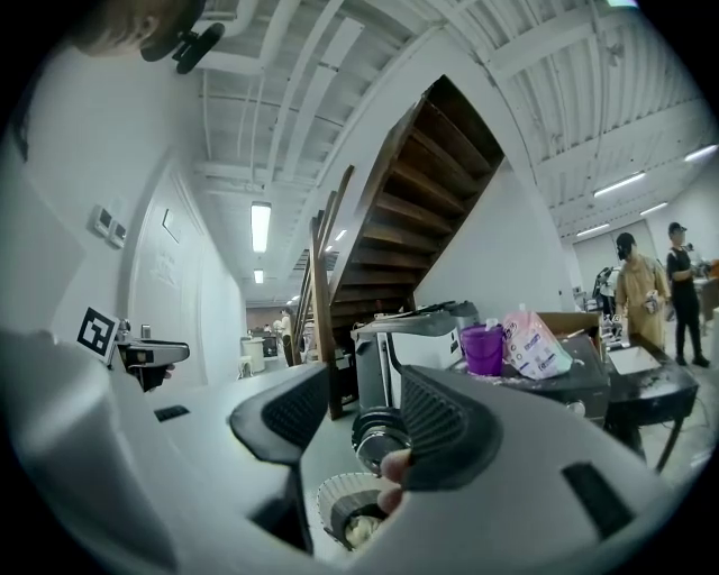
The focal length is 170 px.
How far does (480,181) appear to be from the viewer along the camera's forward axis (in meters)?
1.440

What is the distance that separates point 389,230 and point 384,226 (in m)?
0.061

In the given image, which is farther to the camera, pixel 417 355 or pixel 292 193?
pixel 292 193

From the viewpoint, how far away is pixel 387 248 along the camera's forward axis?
67.32 inches

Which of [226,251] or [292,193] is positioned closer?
[292,193]

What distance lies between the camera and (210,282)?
5.911 ft

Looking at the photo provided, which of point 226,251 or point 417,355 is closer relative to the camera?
point 417,355

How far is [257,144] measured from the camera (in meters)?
0.866

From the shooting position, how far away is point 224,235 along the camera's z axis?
7.302 ft

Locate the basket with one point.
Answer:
(336, 494)

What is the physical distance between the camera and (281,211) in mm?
2038

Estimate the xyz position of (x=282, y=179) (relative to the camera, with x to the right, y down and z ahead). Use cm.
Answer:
(-71.4, -91.7, 123.1)

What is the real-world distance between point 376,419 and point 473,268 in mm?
1720

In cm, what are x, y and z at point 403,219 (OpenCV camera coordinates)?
(34.7, -59.6, 144.8)

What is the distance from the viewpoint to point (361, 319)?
7.439 ft

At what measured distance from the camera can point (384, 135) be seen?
3.211 ft

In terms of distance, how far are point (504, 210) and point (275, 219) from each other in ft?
9.312

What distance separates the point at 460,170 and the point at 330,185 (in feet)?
3.969
